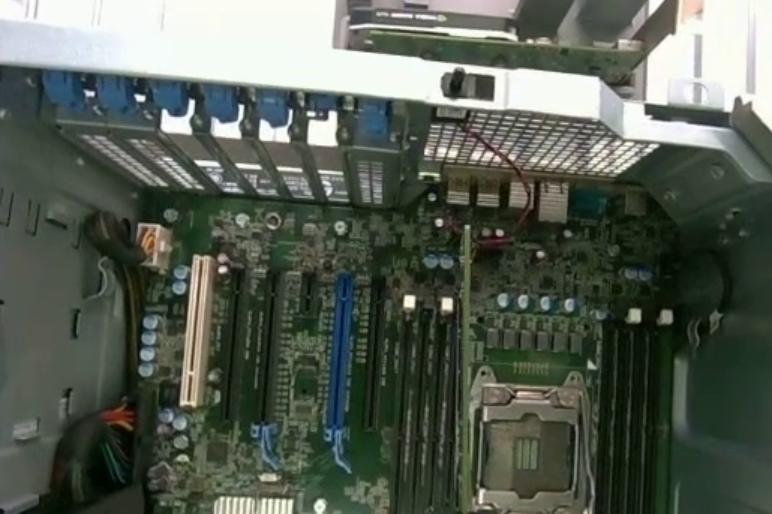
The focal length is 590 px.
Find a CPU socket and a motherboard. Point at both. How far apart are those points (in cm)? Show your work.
CPU socket: pixel (534, 477), depth ~ 35.6 cm
Motherboard: pixel (357, 369), depth ~ 35.3 cm
Offset in the image plane ~ 12.5 cm
Depth offset = 35.6 - 35.3 = 0.3 cm
Total distance = sqrt(offset in the image plane**2 + depth offset**2) = sqrt(12.5**2 + 0.3**2) = 12.5 cm
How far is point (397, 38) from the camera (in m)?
0.311
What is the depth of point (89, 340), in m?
0.300
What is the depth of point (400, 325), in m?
0.357
